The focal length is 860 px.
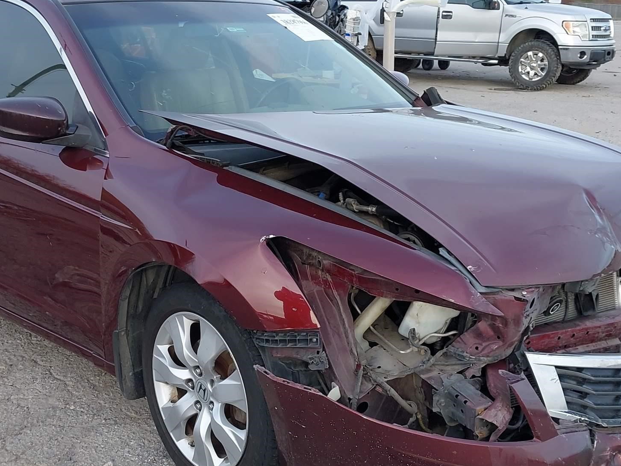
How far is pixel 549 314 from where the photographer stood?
109 inches

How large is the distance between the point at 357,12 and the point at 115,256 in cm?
1481

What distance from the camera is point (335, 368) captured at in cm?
254

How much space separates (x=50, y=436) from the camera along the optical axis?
341 cm

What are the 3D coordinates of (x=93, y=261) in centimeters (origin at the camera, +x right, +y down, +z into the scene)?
(-81, 11, 319)

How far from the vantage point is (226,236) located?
2.72 metres

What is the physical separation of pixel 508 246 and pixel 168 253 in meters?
1.11

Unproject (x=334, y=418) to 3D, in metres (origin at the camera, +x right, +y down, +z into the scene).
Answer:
(0.07, 0.54, 2.47)

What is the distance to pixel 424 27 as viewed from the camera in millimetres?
15593

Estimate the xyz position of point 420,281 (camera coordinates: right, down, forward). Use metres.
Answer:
(0.31, 0.14, 2.41)

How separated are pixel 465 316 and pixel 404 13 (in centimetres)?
1394

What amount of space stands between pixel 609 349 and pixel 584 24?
41.5 feet

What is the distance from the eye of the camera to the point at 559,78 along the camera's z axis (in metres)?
15.9

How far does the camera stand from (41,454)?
3.27 m

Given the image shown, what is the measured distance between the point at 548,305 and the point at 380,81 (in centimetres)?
199

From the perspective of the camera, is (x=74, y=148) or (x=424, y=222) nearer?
(x=424, y=222)

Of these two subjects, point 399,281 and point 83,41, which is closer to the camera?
point 399,281

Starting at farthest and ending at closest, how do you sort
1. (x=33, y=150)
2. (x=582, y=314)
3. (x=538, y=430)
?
(x=33, y=150) > (x=582, y=314) > (x=538, y=430)

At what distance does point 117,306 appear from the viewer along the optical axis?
3154 millimetres

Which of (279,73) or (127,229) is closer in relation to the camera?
(127,229)

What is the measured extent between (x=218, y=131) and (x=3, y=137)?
1.18 metres

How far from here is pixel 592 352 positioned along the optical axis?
2.68 metres

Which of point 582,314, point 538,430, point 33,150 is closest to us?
point 538,430
